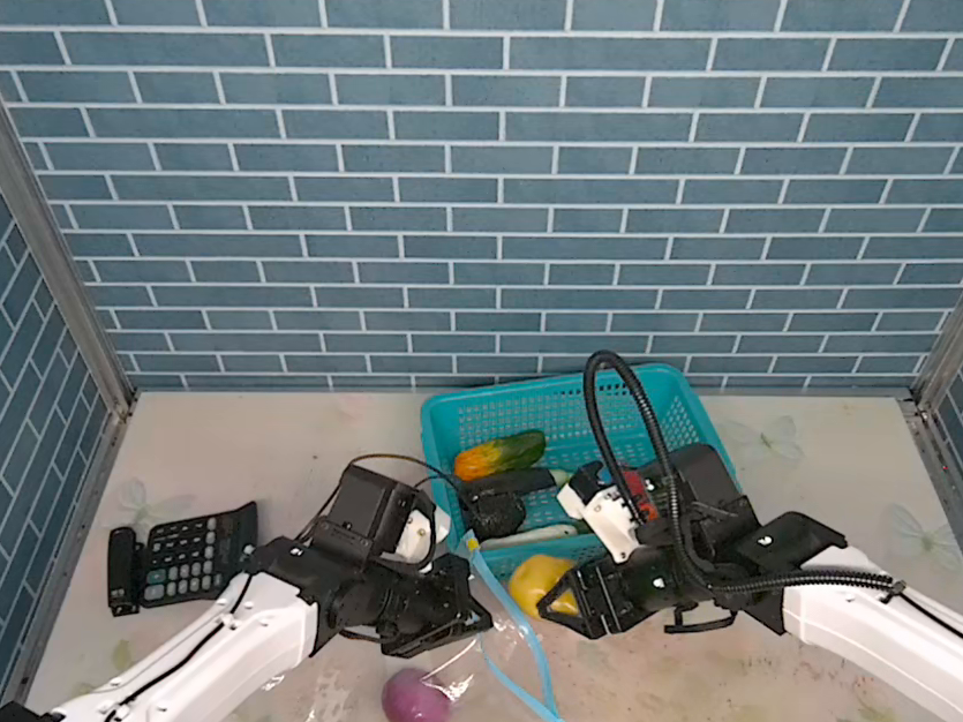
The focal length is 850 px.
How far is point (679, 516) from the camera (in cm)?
65.9
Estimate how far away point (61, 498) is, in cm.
112.0
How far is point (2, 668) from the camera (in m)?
0.996
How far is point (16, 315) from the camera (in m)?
1.019
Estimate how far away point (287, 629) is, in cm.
57.3
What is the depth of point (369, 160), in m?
0.987
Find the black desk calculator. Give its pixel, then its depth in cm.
(170, 544), 104.8 cm
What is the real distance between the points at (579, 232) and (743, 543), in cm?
56.1
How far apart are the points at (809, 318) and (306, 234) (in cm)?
68.3
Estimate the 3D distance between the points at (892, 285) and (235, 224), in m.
0.858
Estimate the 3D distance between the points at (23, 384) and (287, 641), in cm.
65.4
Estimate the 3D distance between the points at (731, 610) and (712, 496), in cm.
9.0
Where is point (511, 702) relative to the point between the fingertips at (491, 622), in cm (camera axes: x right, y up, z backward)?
1.9, -7.5, 1.8
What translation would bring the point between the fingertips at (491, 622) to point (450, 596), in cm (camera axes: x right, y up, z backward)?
-3.6, 3.9, 9.2
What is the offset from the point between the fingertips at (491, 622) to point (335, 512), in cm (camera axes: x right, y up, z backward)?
-12.6, 11.6, 15.4
